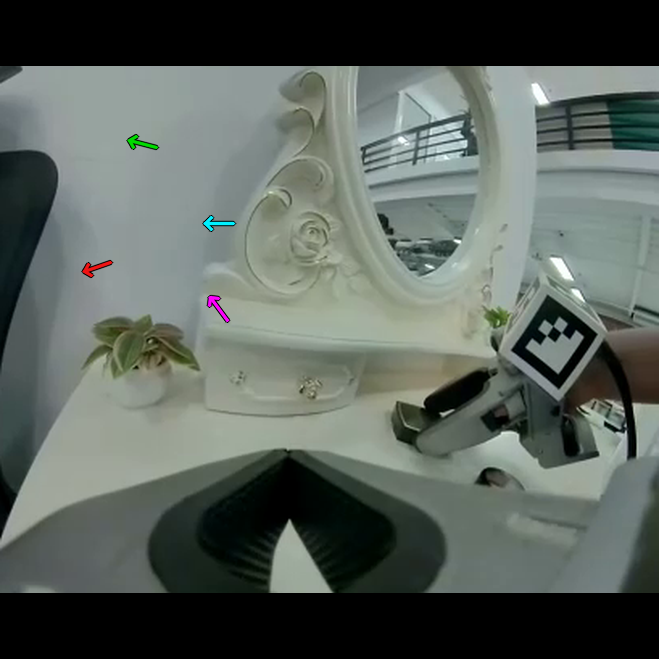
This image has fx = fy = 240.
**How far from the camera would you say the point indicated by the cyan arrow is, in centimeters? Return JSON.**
{"value_cm": 30.6}

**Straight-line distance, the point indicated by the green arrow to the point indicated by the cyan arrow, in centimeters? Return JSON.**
{"value_cm": 17.1}

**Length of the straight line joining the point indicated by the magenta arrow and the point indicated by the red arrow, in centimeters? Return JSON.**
{"value_cm": 21.5}

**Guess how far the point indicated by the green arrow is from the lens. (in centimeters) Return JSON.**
{"value_cm": 21.6}

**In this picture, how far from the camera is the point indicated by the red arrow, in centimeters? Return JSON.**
{"value_cm": 23.6}

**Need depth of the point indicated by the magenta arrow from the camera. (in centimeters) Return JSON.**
{"value_cm": 25.9}

